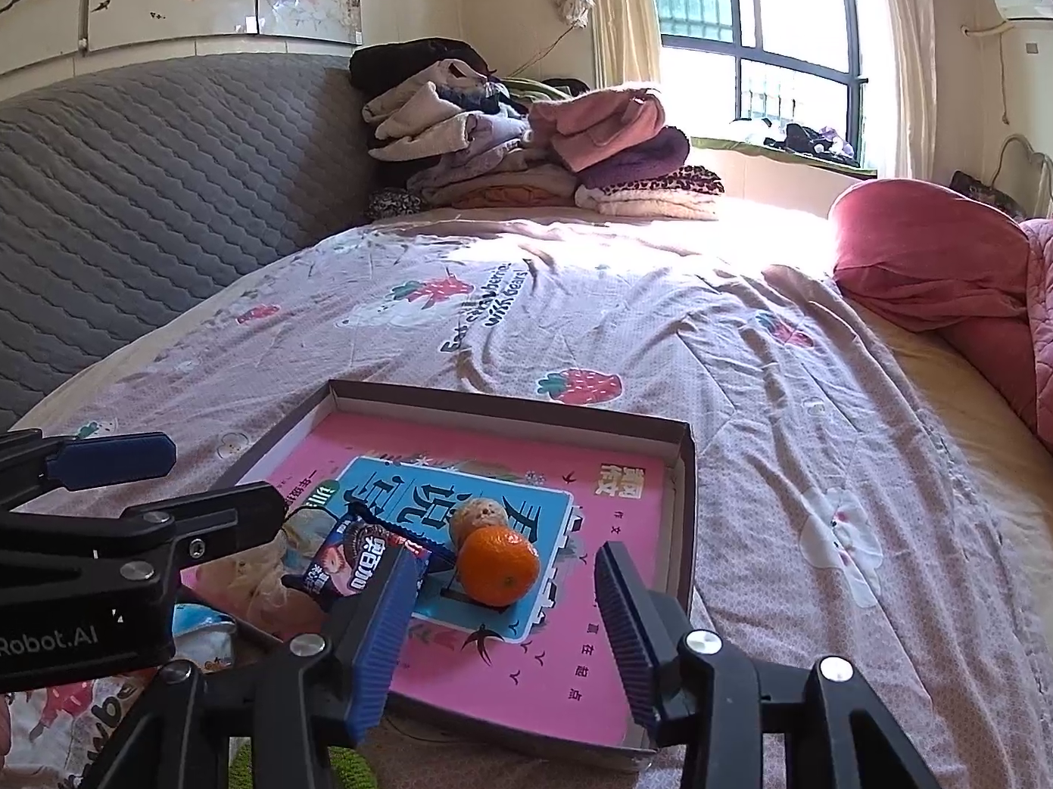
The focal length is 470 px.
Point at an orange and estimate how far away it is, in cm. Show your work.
Location: (498, 562)
Edges: (463, 544), (529, 588)
Span in pixels = √((529 - 463)² + (588 - 544)²) = 79 px
Actual span ≈ 4.0 cm
Depth = focal length · actual span / span in pixels = 470 · 4.0 / 79 = 23.8 cm
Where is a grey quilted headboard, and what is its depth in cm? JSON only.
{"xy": [258, 135], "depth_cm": 81.5}
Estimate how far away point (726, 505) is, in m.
0.280
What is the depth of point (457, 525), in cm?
25.3
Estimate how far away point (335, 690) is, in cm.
7.0
